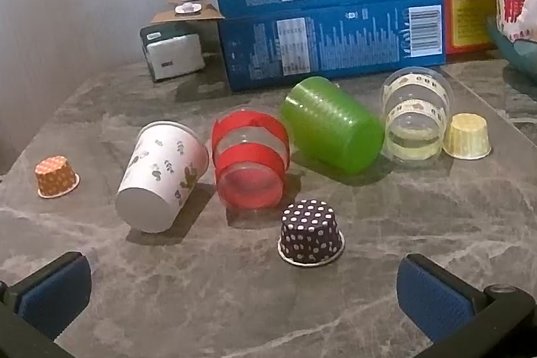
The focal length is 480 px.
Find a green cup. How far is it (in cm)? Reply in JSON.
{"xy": [331, 127], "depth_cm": 41.5}
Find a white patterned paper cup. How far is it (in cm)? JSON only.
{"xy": [170, 156], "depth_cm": 40.2}
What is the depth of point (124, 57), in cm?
89.0
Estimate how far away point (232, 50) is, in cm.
63.3
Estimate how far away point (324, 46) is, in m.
0.630
